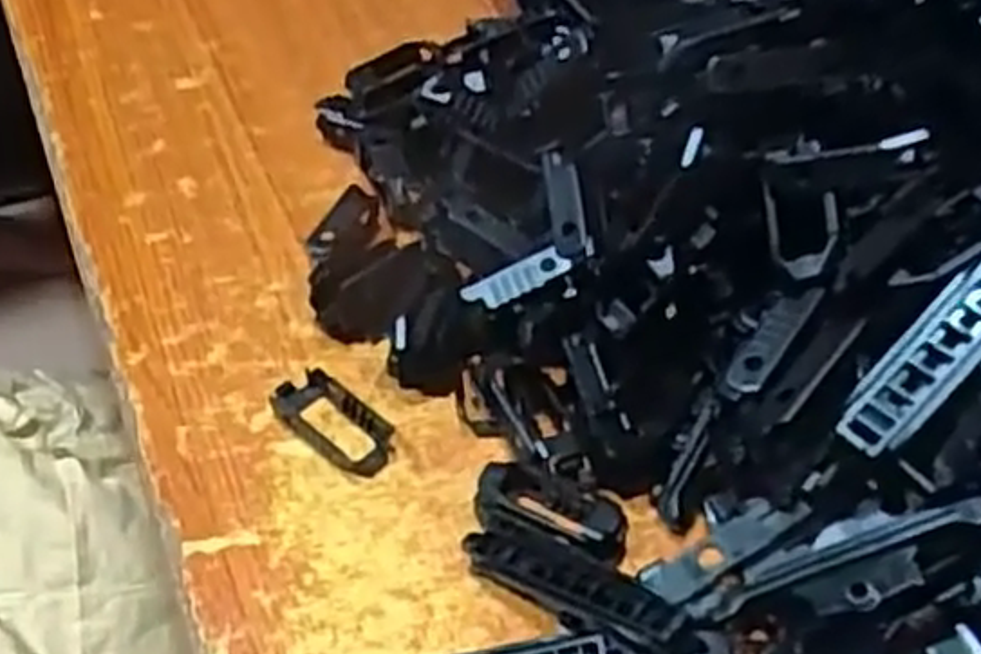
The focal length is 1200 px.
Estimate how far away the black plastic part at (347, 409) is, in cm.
43.8
